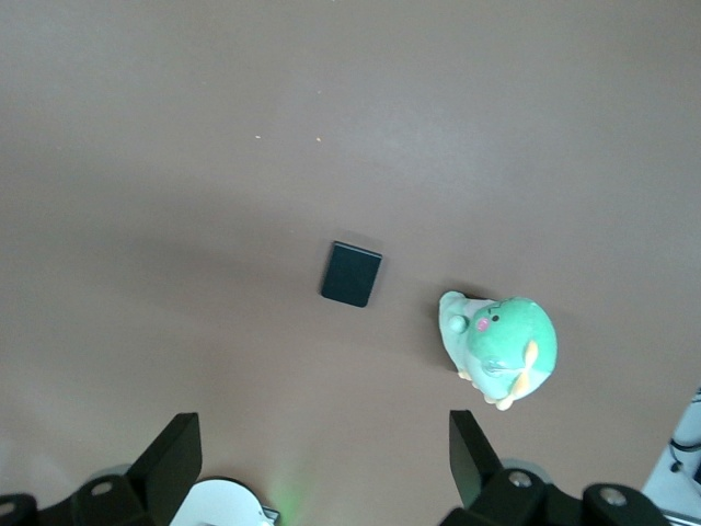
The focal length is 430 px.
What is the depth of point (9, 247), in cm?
60.7
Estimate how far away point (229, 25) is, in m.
0.551
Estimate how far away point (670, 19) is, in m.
0.558
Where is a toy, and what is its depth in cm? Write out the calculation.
Pixel: (500, 344)
Endpoints: (497, 301), (497, 408)
Span in pixels = 408 - 301 = 107 px
Actual span ≈ 12.5 cm
Depth = focal length * actual span / span in pixels = 430 * 12.5 / 107 = 50.2 cm
